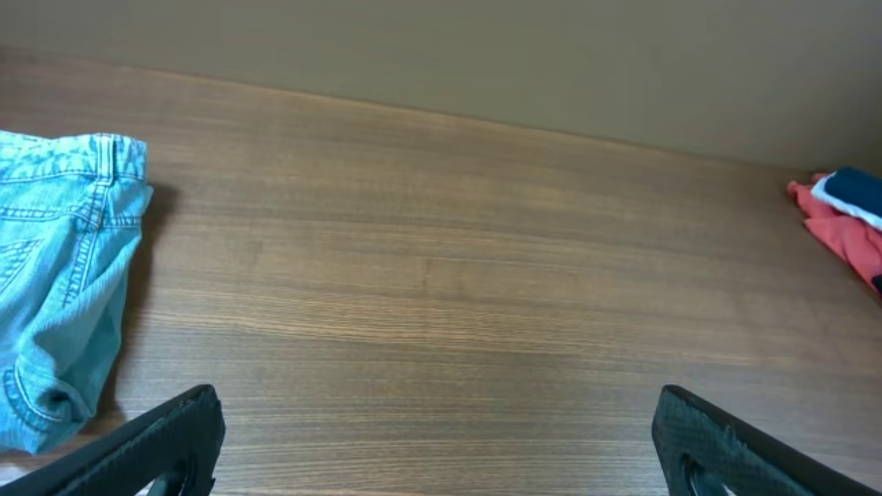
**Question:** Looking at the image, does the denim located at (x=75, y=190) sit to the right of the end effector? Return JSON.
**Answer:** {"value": false}

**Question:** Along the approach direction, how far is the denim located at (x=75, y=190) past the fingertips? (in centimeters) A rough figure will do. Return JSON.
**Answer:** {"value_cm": 28}

